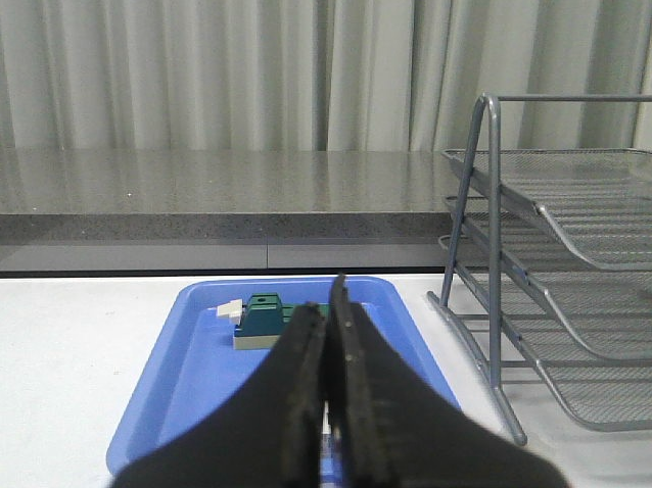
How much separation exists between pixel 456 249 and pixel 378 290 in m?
0.114

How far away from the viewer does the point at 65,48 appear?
1.155 m

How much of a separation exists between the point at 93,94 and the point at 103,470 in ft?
3.523

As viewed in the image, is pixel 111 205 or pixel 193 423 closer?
pixel 193 423

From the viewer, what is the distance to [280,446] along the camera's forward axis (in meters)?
0.067

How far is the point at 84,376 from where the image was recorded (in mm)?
496

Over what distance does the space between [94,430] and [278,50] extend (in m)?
1.033

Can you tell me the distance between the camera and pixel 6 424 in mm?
429

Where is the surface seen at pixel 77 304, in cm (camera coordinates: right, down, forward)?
(-31.4, 7.6, 64.2)

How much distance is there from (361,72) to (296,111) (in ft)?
0.622

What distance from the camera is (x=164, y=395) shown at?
17.47 inches

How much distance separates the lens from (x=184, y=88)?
124.3 cm

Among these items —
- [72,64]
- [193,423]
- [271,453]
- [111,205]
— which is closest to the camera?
[271,453]

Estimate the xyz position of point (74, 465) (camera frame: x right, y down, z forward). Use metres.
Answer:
(-0.189, 0.166, 0.388)

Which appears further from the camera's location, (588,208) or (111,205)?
(111,205)

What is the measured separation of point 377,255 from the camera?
2.456 ft

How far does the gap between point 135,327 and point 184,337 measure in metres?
0.085

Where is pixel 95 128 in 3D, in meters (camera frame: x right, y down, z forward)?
(-0.574, -0.289, 1.247)

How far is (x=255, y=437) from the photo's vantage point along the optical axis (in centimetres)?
6.9

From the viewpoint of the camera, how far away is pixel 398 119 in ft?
4.186

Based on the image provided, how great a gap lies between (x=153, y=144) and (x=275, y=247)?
706 millimetres

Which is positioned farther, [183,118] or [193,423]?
[183,118]

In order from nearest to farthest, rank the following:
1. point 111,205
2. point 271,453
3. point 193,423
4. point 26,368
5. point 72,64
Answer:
point 271,453, point 193,423, point 26,368, point 111,205, point 72,64
